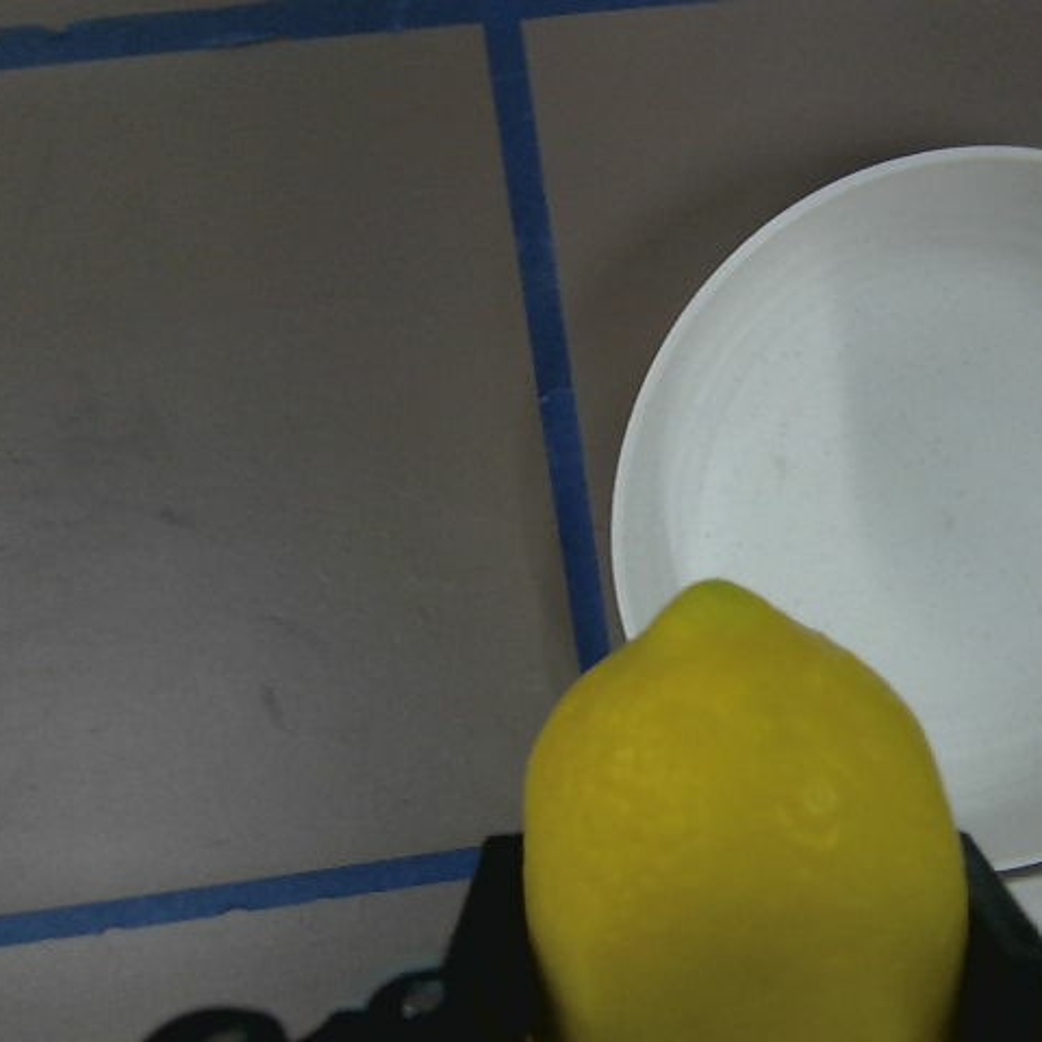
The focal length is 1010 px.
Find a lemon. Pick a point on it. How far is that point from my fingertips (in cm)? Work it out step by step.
Where the fingertips would meet: pixel (725, 884), depth ~ 16.0 cm
Lemon: pixel (745, 869), depth ~ 12.5 cm
Forward = object depth - fingertip depth = 12.5 - 16.0 = -3.5 cm
Right of the fingertips ~ 0.0 cm
Down from the fingertips ~ -1.5 cm
Distance = sqrt(forward**2 + right**2 + down**2) = sqrt((-3.5)**2 + 0.0**2 + (-1.5)**2) = 3.8 cm
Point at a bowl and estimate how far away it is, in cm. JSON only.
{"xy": [982, 413], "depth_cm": 29.1}
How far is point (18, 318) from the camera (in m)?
0.267
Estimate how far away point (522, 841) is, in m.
0.150
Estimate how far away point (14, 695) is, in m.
0.285
